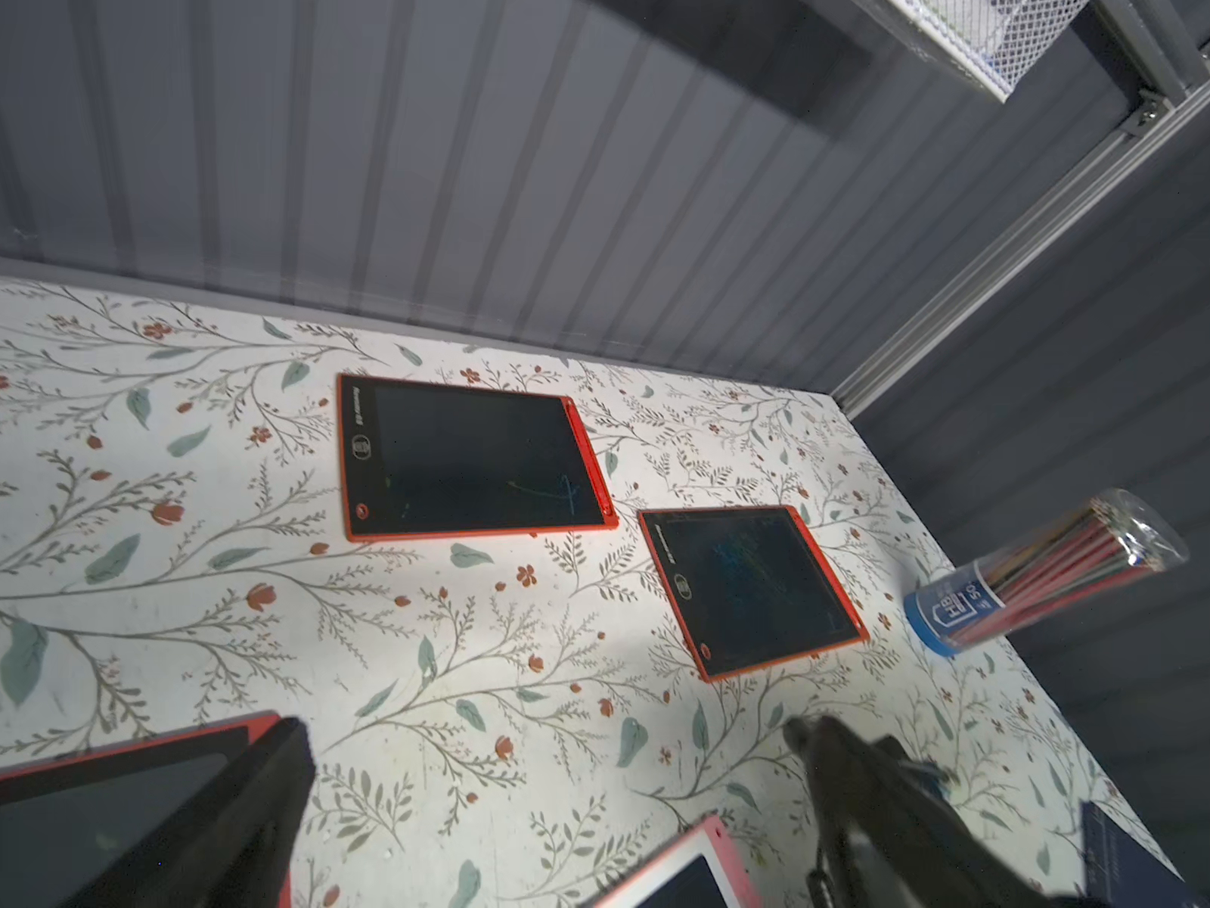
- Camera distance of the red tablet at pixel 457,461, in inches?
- ~16.2 inches
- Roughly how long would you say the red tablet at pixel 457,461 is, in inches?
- ~8.7 inches
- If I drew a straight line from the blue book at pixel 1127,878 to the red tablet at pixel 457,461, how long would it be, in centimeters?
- ~67.0 centimeters
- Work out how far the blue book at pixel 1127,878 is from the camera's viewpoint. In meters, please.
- ~0.442 meters
